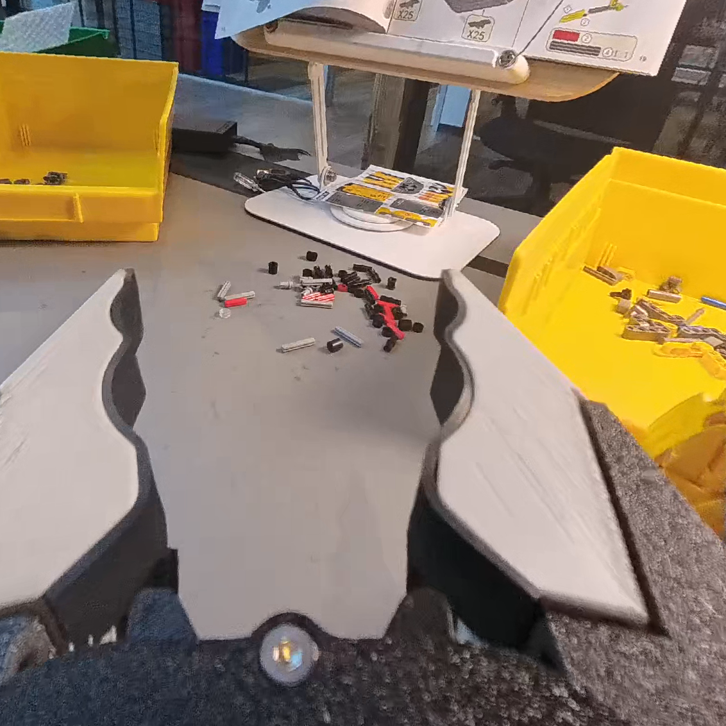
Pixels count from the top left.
In this image, the depth of the surface at (127, 533) is roughly 6.6 cm.
In this image, the depth of the surface at (74, 296) is roughly 33.7 cm.
In this image, the depth of the surface at (545, 571) is roughly 6.9 cm.
In this image, the depth of the surface at (671, 87) is roughly 191.9 cm.
In this image, the depth of the surface at (384, 118) is roughly 257.6 cm.
In this image, the depth of the surface at (555, 602) is roughly 6.7 cm.
From where the picture was taken, the surface at (6, 133) is about 52.7 cm away.
